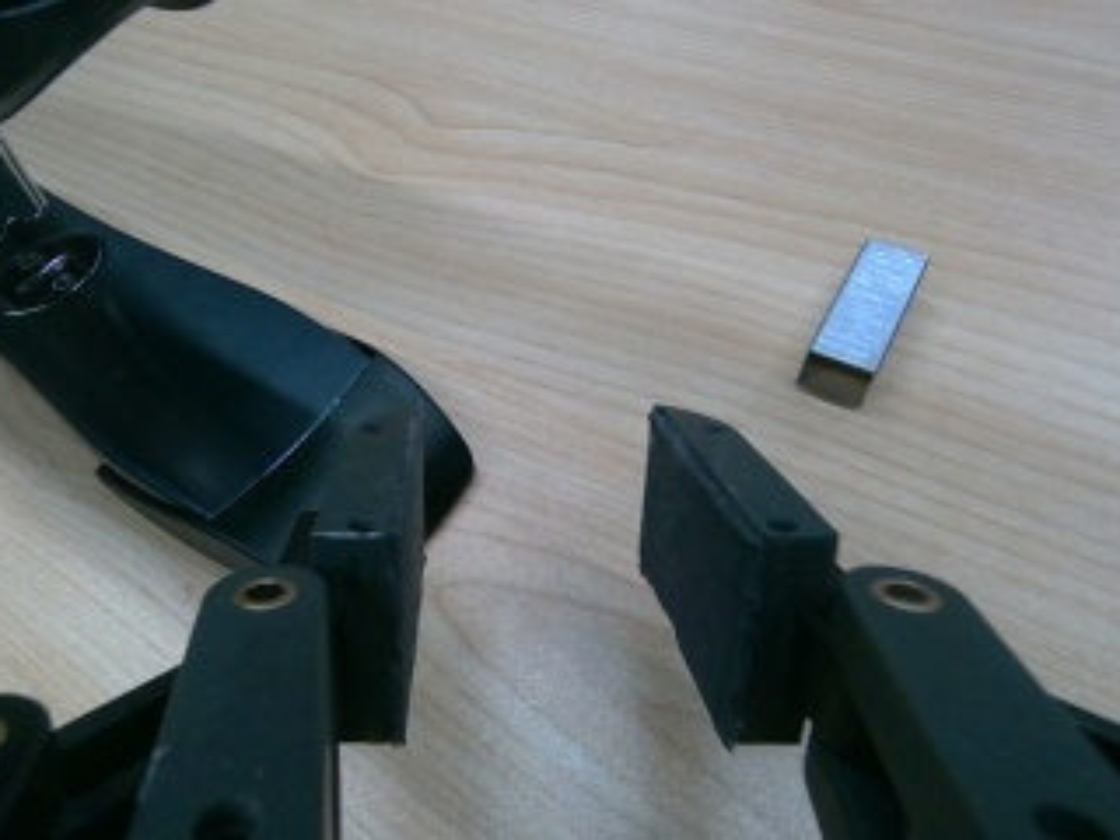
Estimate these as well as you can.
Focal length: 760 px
If the gripper were lined up over the small staple block located at [862, 323] but meant to reach the stapler, which way should it shift in the image, left or right? Answer: left
If the camera turned toward the small staple block located at [862, 323] and badly overshot, from which edge of the view would the small staple block located at [862, 323] leave, left or right? Answer: left
